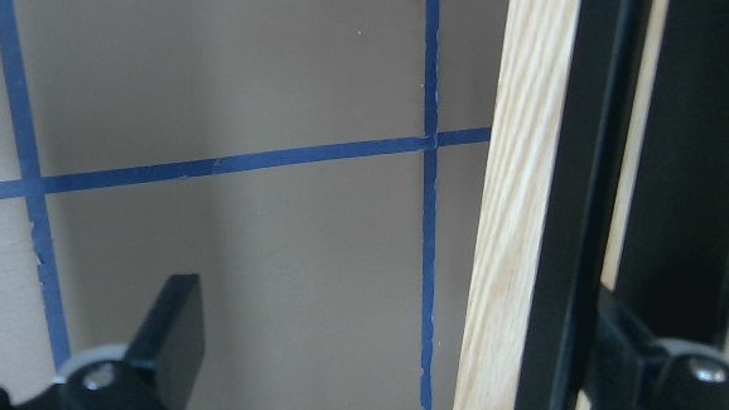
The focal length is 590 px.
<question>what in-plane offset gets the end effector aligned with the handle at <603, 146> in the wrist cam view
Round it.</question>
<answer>0.04 metres to the right / 0.05 metres up</answer>
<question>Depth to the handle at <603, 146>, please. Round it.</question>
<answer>about 0.12 metres</answer>
